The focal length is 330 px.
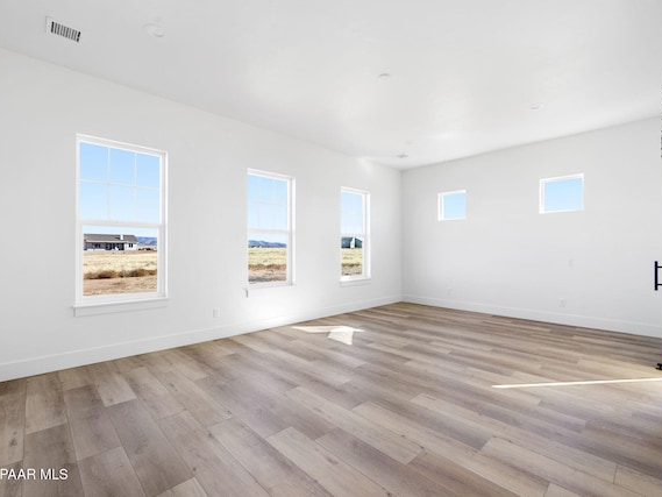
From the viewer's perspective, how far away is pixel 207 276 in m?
4.29

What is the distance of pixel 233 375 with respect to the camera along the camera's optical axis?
10.3ft

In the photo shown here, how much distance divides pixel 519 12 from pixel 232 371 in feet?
12.7

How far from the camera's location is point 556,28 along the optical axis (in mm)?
2686

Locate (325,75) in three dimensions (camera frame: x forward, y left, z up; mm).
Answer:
(3400, 64, 1776)

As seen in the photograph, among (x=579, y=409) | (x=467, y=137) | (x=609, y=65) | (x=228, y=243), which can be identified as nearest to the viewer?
(x=579, y=409)

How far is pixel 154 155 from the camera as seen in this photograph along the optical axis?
398 cm

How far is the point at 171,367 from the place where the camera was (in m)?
3.32

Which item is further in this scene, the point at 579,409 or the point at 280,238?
the point at 280,238

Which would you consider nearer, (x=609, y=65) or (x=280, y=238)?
(x=609, y=65)

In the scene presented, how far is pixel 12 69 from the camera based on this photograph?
2.98m

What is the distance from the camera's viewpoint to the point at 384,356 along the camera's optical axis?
3.70 meters

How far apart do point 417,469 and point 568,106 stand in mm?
4484

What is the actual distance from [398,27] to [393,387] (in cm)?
299

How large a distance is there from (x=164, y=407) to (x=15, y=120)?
9.67 feet

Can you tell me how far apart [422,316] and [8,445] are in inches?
209

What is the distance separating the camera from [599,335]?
4.66 m

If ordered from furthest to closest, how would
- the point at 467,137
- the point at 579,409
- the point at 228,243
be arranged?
the point at 467,137 > the point at 228,243 > the point at 579,409

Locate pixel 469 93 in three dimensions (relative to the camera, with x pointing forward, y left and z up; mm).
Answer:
(3807, -1569, 1759)

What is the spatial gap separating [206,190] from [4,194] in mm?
1915

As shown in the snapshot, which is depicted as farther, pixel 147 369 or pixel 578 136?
pixel 578 136

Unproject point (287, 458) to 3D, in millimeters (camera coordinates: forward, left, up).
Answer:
(1905, 250, -1206)

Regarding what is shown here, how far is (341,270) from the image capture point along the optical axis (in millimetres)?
6220
